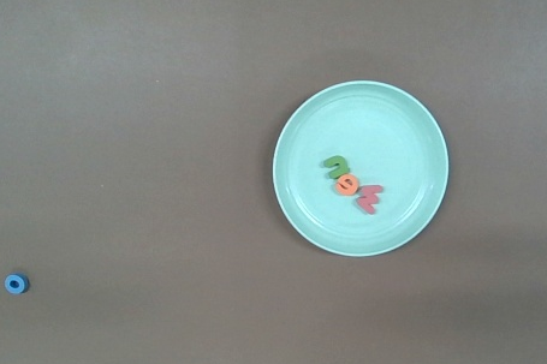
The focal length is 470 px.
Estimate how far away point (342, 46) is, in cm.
52.0
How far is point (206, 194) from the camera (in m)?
0.557
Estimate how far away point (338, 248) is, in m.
0.550
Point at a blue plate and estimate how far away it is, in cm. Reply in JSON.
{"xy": [372, 124], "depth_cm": 53.2}
